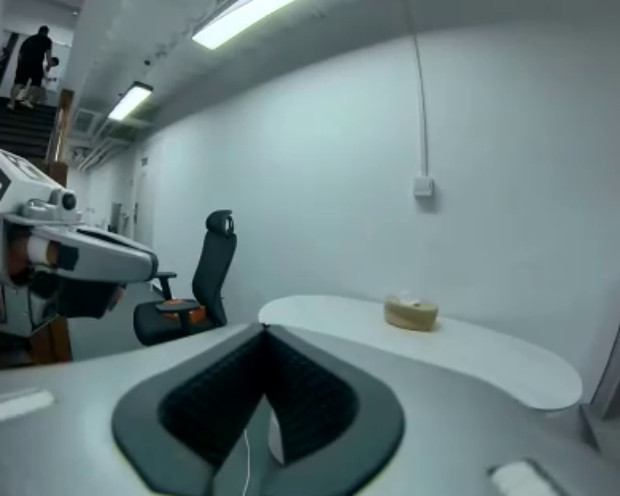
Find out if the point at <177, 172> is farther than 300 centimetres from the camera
no

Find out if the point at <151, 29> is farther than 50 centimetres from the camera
yes

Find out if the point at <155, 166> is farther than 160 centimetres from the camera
yes

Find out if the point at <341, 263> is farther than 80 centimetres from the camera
yes

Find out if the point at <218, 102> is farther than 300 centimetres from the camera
no

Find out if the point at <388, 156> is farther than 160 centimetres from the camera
no

